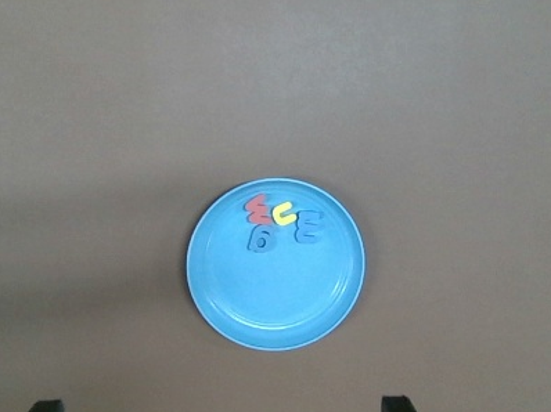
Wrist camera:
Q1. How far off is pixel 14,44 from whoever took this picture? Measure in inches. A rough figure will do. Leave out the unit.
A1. 22

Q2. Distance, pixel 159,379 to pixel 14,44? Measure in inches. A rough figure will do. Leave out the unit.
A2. 16

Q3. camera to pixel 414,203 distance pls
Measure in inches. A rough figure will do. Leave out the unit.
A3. 24

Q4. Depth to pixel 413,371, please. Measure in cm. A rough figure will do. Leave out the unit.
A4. 65

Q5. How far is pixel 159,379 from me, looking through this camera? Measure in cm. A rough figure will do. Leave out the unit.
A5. 63

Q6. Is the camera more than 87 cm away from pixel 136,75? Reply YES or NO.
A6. NO.

